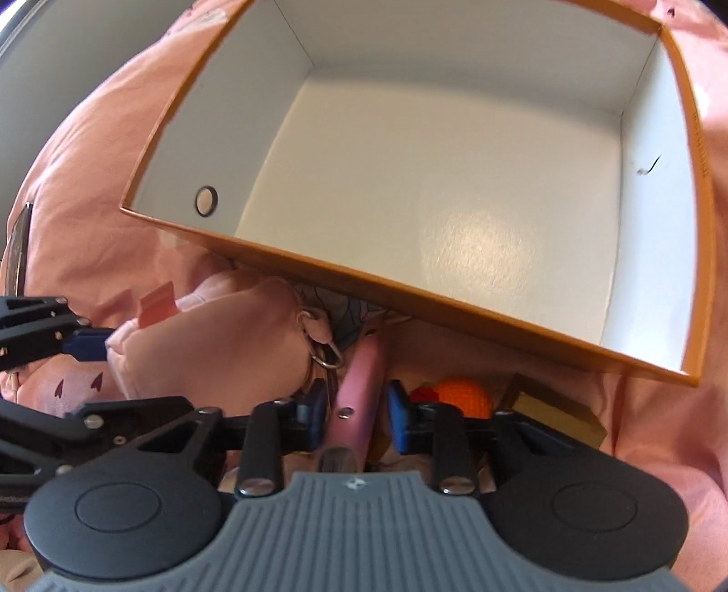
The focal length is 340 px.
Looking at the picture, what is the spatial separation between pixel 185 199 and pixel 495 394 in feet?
0.83

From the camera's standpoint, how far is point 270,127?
27.4cm

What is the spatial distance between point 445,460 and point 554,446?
29mm

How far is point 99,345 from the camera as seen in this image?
0.477 feet

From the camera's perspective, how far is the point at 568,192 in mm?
204

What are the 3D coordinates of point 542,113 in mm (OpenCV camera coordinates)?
(147, -156, 212)

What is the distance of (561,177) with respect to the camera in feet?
0.68

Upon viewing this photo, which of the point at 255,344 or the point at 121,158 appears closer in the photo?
the point at 255,344

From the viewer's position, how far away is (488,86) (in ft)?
0.74

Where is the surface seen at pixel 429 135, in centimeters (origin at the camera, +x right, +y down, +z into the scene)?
(5.5, -13.5, 24.1)

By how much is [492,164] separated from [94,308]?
33.3 cm

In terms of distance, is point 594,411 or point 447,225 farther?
point 447,225

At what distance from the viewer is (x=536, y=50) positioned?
0.553 ft

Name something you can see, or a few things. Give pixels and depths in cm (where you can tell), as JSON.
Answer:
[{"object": "pink wallet", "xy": [359, 387], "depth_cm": 14.1}, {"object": "small cardboard box", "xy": [555, 410], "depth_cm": 15.6}, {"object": "key ring", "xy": [327, 351]}, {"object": "orange crochet ball", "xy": [463, 395], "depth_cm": 17.9}]

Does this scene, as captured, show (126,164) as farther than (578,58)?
Yes

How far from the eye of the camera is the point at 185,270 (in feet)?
0.82

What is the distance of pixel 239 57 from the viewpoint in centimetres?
20.4

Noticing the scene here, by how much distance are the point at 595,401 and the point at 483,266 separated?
0.12m
